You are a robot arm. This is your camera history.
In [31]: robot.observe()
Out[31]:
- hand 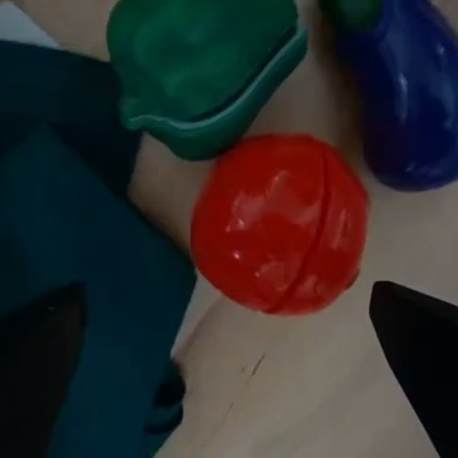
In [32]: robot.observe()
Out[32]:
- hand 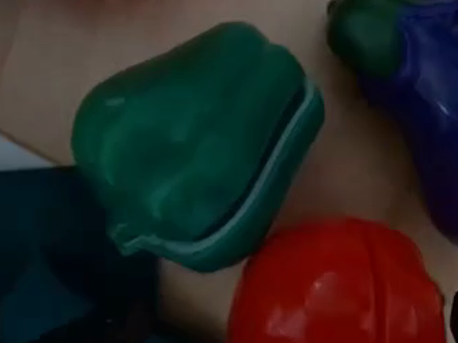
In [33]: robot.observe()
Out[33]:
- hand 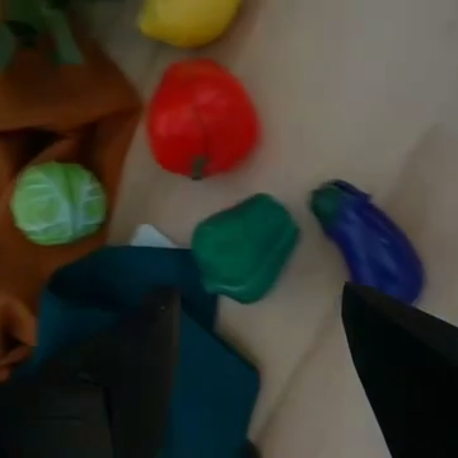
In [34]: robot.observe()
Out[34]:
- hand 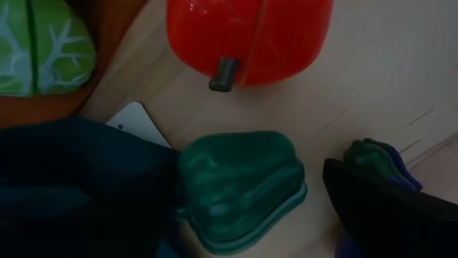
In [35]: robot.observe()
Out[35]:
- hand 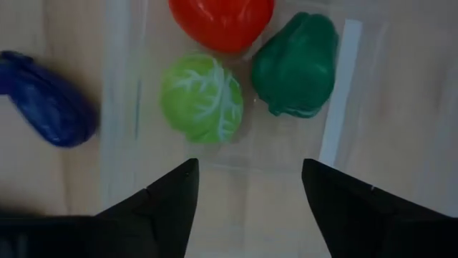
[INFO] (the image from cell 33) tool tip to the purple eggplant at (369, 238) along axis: 7.9 cm
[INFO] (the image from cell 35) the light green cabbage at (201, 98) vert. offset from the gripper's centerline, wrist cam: 3.3 cm up
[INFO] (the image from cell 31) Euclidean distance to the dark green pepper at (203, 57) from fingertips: 6.3 cm
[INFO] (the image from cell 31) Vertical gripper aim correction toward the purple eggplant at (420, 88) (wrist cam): up
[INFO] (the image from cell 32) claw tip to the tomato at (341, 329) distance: 2.4 cm
